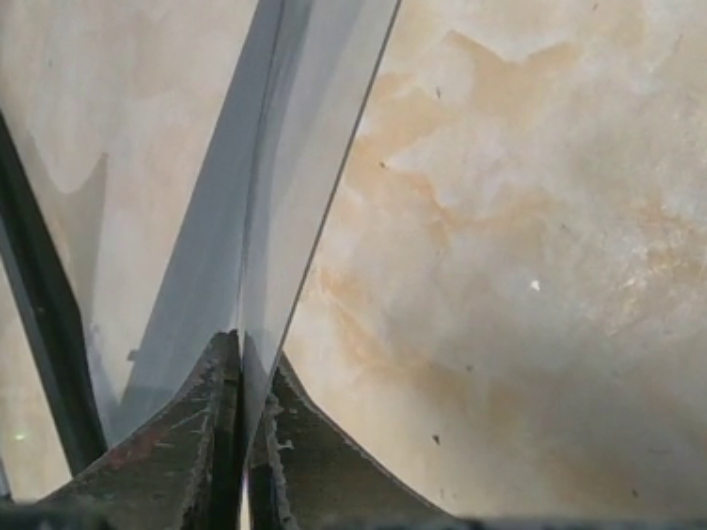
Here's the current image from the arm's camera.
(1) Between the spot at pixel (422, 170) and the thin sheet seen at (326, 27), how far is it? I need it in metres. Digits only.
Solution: 0.045
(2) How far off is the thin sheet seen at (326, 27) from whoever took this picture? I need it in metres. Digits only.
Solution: 0.177
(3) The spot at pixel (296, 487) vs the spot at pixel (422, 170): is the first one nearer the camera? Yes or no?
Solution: Yes
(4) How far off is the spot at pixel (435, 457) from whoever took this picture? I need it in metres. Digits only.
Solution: 0.151
